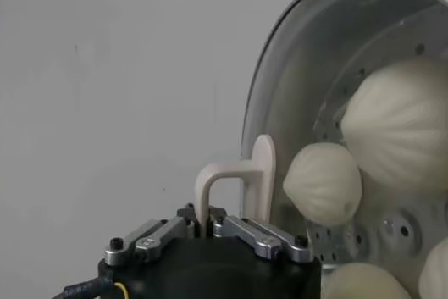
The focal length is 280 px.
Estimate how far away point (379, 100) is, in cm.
15.4
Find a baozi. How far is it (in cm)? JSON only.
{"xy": [399, 124], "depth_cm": 14.7}
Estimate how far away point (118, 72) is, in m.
0.432
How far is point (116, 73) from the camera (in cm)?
43.2
